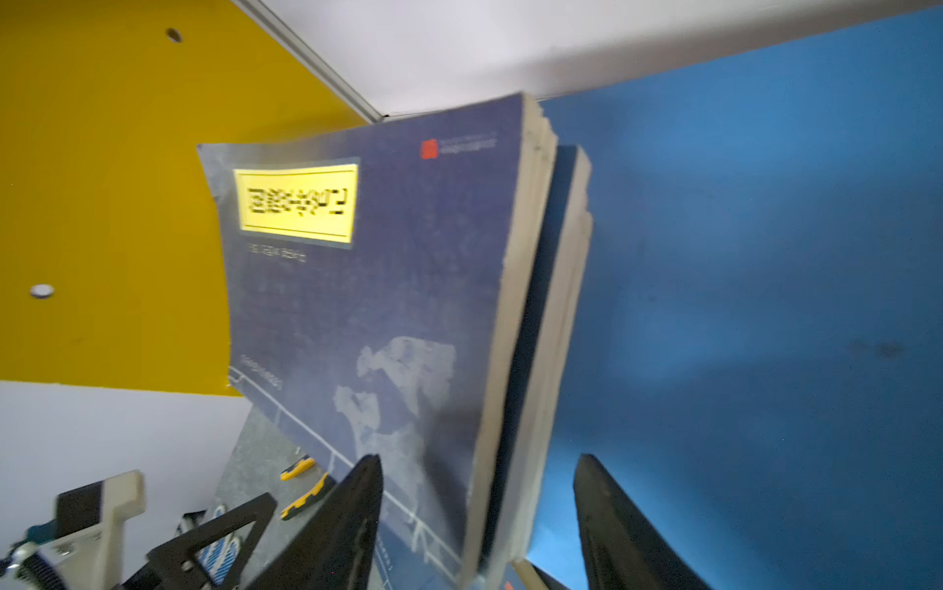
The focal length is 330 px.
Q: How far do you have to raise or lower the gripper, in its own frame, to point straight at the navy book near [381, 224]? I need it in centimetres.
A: 5.3 centimetres up
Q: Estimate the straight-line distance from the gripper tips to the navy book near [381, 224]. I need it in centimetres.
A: 8.0 centimetres
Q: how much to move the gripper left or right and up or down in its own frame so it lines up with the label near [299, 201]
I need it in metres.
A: 0.076 metres to the left, 0.052 metres up
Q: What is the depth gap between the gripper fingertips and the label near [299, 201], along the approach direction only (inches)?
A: 3.3 inches
